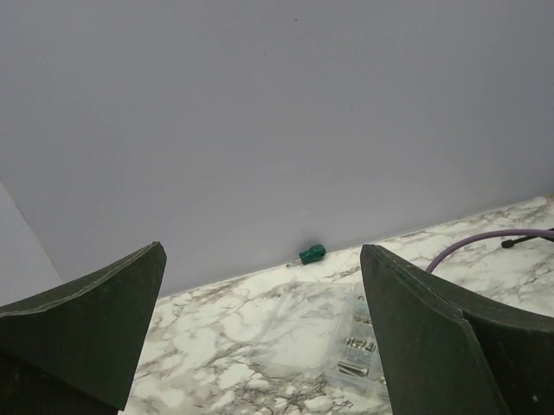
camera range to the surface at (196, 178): 0.670 m.
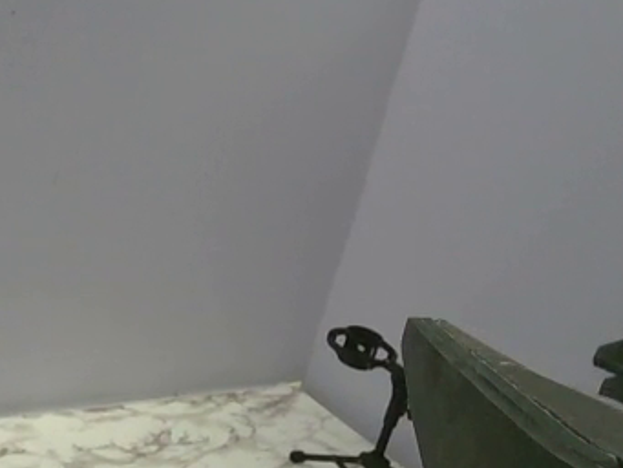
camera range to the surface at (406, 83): 1.160 m.
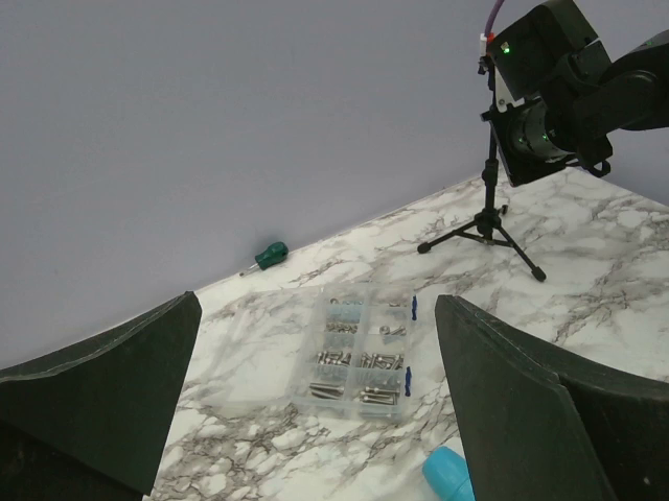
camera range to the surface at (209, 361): 0.590 m.
